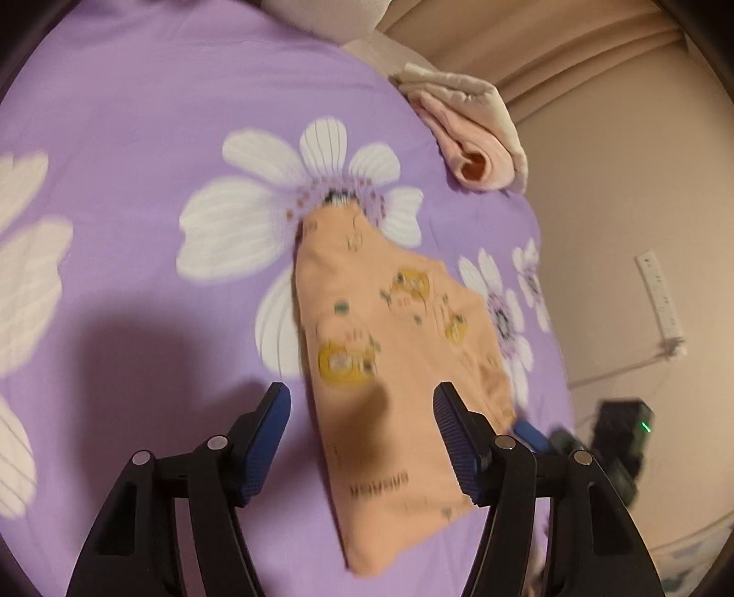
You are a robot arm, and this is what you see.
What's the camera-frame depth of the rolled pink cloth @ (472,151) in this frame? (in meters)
0.333
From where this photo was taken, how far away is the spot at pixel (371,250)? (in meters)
0.192
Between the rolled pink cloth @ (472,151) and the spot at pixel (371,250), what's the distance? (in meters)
0.277
